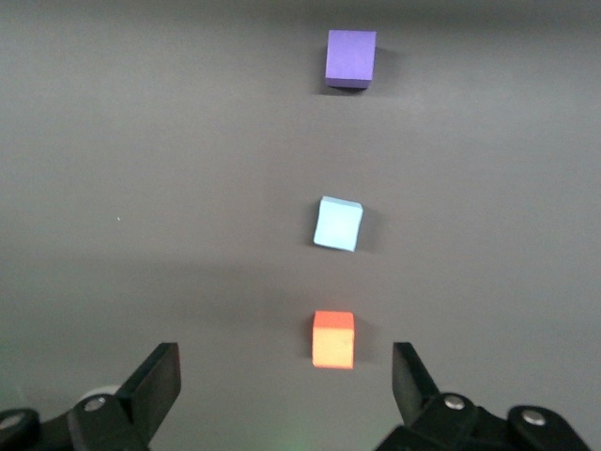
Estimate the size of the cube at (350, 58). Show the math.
Physical span: about 6.1 cm
Edge pixels: (327, 57), (374, 60)
Apparent span = sqrt((374 - 327)^2 + (60 - 57)^2) = 47 px
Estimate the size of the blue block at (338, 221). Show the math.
Physical span: about 7.1 cm
Edge pixels: (333, 247), (343, 200)
Apparent span = sqrt((343 - 333)^2 + (247 - 200)^2) = 48 px
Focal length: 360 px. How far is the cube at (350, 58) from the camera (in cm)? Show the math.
Distance = focal length * physical span / apparent span = 360 * 6.1 / 47 = 46.7 cm
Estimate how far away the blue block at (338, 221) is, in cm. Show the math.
Distance = focal length * physical span / apparent span = 360 * 7.1 / 48 = 53.2 cm
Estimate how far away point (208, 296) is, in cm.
61.6
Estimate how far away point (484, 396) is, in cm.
60.3
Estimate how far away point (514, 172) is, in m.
0.534
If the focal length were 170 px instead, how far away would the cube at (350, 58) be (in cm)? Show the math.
Distance = focal length * physical span / apparent span = 170 * 6.1 / 47 = 22.1 cm
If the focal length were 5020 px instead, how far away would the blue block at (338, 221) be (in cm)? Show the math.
Distance = focal length * physical span / apparent span = 5020 * 7.1 / 48 = 742.5 cm
